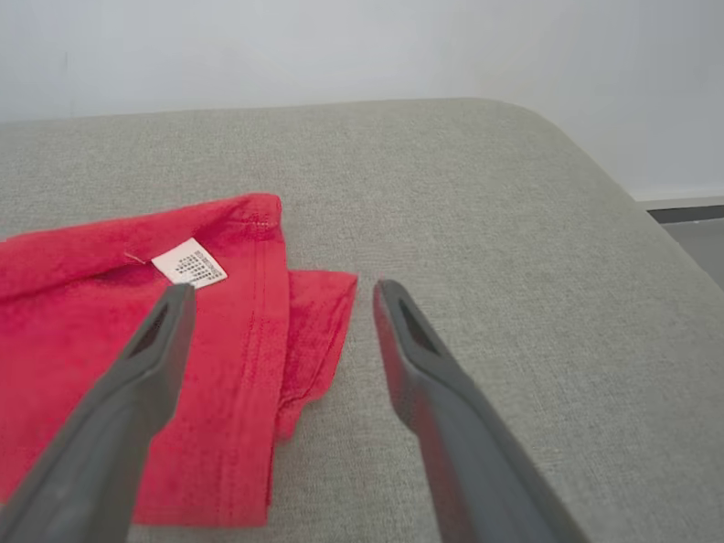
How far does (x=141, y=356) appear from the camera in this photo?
0.261ft

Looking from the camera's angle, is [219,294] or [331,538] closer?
[331,538]

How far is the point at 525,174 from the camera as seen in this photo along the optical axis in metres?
0.374

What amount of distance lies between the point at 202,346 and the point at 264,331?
0.095 feet

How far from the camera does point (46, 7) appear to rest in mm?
435

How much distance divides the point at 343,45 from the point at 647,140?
1.756ft

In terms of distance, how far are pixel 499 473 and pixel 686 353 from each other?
26.2 cm

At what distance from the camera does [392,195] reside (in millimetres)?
324

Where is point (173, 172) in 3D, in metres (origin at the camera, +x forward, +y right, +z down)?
(0.310, -0.136, -0.072)

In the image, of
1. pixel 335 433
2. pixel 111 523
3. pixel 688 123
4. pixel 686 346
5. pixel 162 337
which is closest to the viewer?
pixel 111 523

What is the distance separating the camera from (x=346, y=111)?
42.1 centimetres

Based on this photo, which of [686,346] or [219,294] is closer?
[219,294]

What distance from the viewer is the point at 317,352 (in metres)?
0.219

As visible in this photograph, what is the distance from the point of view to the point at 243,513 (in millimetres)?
158

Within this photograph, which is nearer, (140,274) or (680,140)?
(140,274)

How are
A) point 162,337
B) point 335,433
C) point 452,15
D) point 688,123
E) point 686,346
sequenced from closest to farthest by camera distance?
point 162,337 → point 335,433 → point 686,346 → point 452,15 → point 688,123

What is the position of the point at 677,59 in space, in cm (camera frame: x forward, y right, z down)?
(68.6, 44.0, -29.7)

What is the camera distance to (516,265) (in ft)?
0.966

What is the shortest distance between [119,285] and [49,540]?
184 mm

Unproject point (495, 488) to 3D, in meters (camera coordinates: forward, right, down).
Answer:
(0.066, 0.019, 0.031)

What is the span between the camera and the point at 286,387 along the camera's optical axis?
0.201 m

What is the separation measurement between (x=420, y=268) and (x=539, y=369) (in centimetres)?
8.4

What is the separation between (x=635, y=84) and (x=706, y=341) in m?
0.552
